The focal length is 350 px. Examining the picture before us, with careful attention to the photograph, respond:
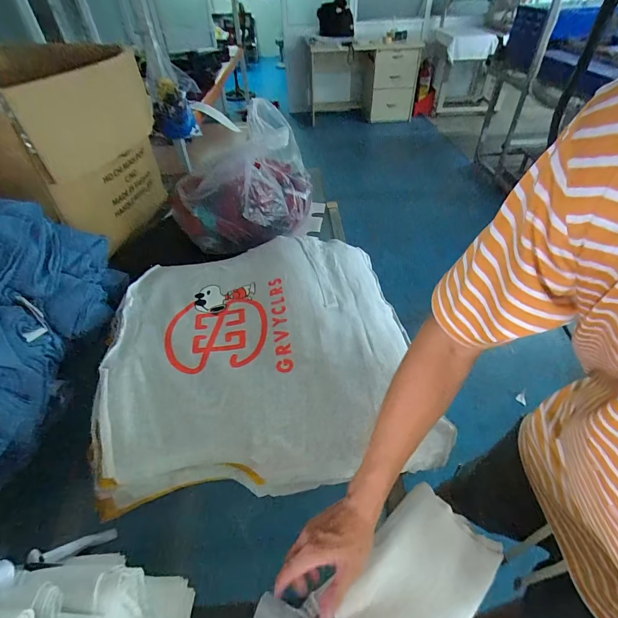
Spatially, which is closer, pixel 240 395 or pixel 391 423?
pixel 391 423

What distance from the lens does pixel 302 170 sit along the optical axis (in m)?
1.308

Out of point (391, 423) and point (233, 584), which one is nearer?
point (391, 423)

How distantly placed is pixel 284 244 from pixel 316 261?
102 millimetres

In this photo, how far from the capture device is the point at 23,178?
0.886 meters

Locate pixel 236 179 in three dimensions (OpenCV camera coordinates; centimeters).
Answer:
(-19.3, -34.7, 93.2)

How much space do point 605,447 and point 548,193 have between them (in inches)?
8.51

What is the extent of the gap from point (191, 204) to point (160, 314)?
42.1 centimetres

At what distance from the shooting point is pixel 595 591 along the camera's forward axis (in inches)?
17.64

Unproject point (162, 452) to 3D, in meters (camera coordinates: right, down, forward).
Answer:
(-0.250, 0.243, 0.592)

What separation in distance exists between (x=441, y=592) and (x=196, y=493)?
41.6 centimetres

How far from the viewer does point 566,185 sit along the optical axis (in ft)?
0.779

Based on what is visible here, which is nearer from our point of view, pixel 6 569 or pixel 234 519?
pixel 6 569

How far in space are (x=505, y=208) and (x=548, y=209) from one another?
2.19 inches

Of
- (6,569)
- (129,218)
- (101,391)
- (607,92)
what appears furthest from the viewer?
(129,218)

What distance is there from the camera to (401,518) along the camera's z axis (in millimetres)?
563

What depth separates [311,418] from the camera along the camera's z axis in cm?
62.6

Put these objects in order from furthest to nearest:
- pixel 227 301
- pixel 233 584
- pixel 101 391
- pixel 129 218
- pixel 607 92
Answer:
1. pixel 129 218
2. pixel 227 301
3. pixel 101 391
4. pixel 233 584
5. pixel 607 92

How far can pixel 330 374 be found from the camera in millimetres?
685

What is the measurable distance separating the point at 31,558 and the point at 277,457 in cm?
37.5

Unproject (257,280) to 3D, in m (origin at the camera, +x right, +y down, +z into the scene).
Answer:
(-0.130, -0.071, 0.875)

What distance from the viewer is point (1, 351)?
1.927 feet

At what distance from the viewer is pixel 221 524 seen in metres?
0.602
